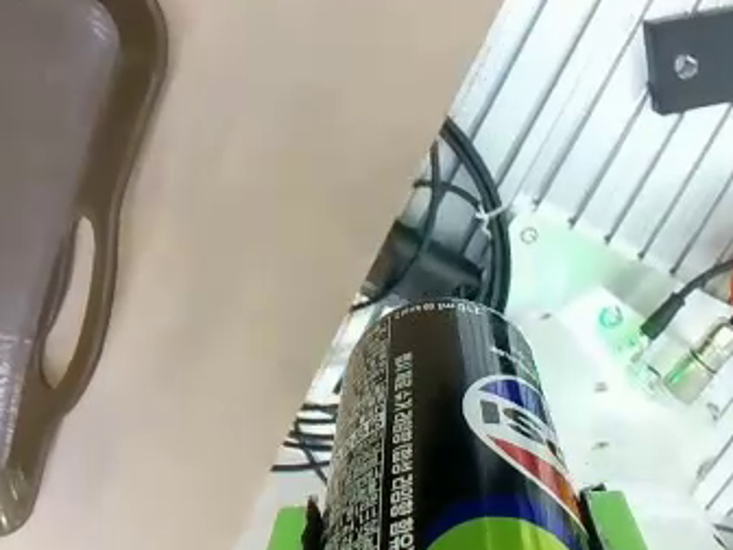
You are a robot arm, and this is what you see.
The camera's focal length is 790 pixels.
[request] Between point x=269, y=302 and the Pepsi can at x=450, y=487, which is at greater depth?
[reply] point x=269, y=302
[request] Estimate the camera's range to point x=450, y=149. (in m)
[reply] about 0.469 m
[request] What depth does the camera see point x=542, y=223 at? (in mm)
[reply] about 494 mm
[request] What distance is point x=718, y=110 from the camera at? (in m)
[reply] about 0.480 m
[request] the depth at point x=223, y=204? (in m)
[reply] about 0.322 m
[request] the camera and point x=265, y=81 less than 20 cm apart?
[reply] no
